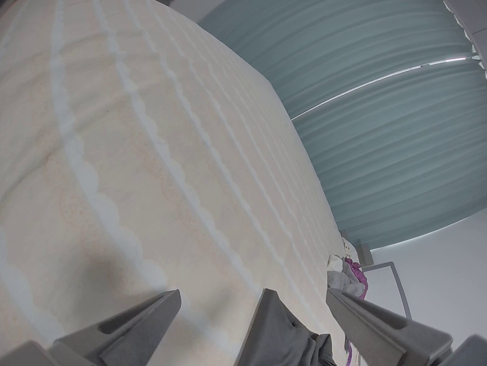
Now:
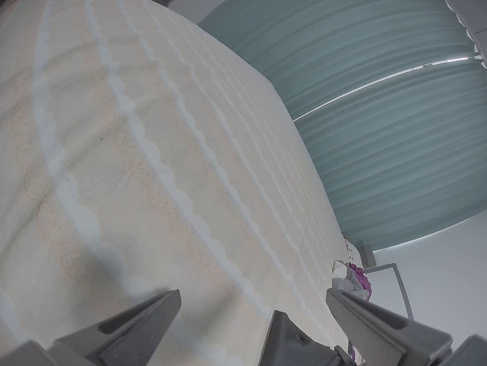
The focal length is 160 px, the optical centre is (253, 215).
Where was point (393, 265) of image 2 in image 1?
[391, 264]
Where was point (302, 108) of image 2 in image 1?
[300, 107]
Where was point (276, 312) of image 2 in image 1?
[265, 291]
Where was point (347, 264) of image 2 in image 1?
[343, 258]
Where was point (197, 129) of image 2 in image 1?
[193, 112]
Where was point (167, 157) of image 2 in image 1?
[164, 132]
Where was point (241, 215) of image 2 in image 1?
[232, 192]
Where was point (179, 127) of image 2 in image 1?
[176, 109]
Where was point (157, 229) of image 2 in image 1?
[150, 190]
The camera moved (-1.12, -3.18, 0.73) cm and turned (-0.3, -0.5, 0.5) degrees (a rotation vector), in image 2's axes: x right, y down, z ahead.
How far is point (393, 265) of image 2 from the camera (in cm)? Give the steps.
In image 1: (391, 264)
Lens distortion: too large to triangulate
Depth ≈ 126.6 cm
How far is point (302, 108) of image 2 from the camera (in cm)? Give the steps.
In image 1: (300, 107)
Lens distortion: too large to triangulate
Depth ≈ 125.5 cm
